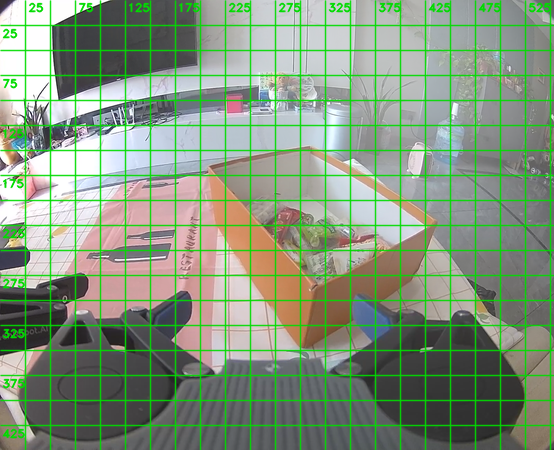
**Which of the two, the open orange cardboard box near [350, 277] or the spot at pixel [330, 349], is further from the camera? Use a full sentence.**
Of the open orange cardboard box near [350, 277] and the spot at pixel [330, 349], the camera is farther from the spot at pixel [330, 349].

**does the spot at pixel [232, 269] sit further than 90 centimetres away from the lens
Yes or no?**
no

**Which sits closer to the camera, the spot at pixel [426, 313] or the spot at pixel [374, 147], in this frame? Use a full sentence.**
Looking at the spot at pixel [426, 313] and the spot at pixel [374, 147], the camera sits closer to the spot at pixel [426, 313].

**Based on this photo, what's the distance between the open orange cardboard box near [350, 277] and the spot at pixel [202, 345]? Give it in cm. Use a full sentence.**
The real-world distance between the open orange cardboard box near [350, 277] and the spot at pixel [202, 345] is approximately 18.6 centimetres.

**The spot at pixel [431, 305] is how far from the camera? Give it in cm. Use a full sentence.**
The photo places the spot at pixel [431, 305] at a depth of 31.9 centimetres.

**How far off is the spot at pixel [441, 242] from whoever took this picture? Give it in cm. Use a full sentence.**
The estimated depth of the spot at pixel [441, 242] from the camera is 105.5 centimetres.

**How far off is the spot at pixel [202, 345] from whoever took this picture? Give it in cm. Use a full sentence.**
The distance from the camera to the spot at pixel [202, 345] is 27.7 centimetres.

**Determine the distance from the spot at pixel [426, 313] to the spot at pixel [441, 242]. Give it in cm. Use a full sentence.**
As the crow flies, the spot at pixel [426, 313] to the spot at pixel [441, 242] is 95.2 centimetres.

